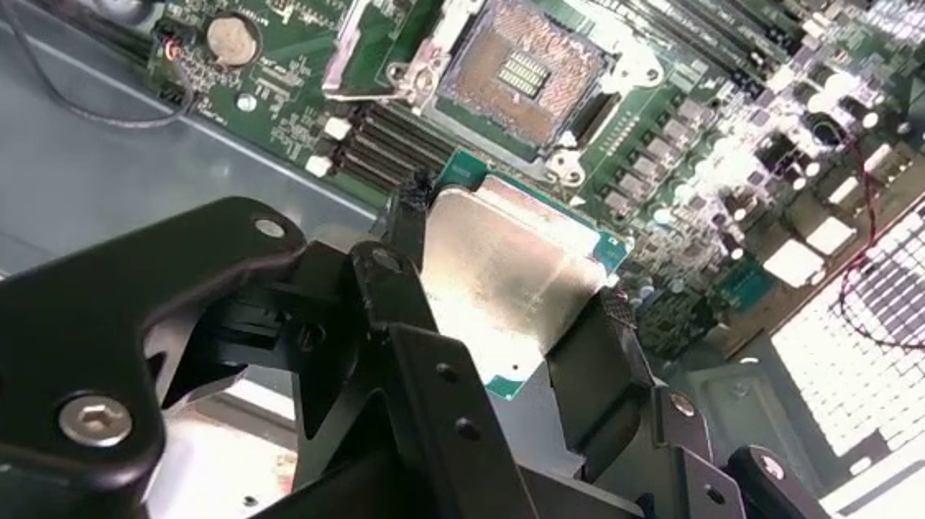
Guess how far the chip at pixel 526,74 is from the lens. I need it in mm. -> Around 277 mm
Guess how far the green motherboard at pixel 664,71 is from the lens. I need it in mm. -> Around 277 mm
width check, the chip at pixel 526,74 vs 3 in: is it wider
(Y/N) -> N
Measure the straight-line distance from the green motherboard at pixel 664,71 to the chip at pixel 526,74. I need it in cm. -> Around 5.9 cm
